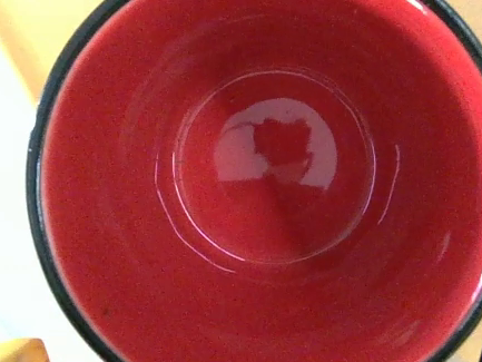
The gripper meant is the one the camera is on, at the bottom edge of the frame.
**How far does the red mug at [274, 159] lie from the point of view of this shot? (in centimetres) Leave out the unit.**
15.1

**What's the lateral misalignment of the red mug at [274, 159] relative to the jaws? (in centimetres) Leave out the unit. Use signs: + is left.**
-0.4

**End effector frame, image vertical: up or down toward the red mug at [274, 159]?**
up

